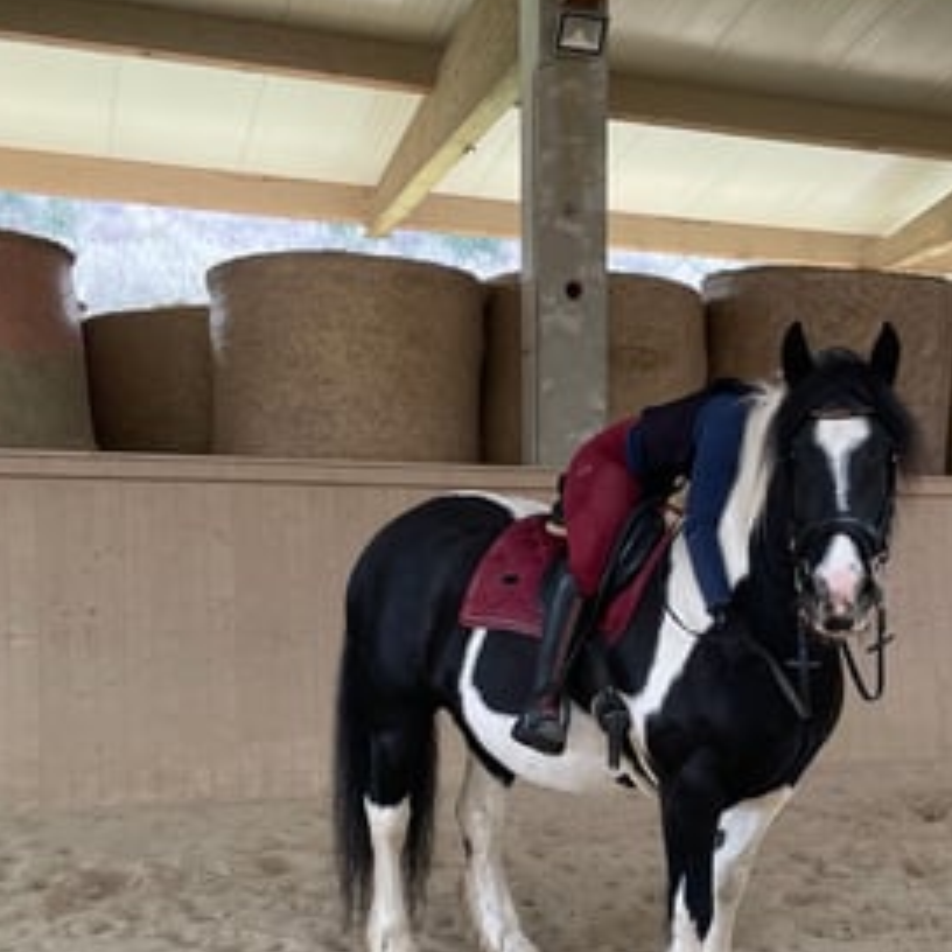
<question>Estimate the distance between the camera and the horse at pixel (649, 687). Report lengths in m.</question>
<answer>Approximately 4.45 m.</answer>
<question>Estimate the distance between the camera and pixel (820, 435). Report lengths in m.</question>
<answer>Approximately 3.96 m.</answer>
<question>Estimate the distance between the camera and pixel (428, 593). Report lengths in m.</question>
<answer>Approximately 5.06 m.</answer>
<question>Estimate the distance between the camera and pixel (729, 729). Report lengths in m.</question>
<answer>Approximately 4.32 m.</answer>
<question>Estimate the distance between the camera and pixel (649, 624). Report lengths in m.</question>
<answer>Approximately 4.51 m.</answer>
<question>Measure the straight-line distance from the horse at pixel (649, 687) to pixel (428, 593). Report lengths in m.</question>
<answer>Approximately 0.99 m.</answer>
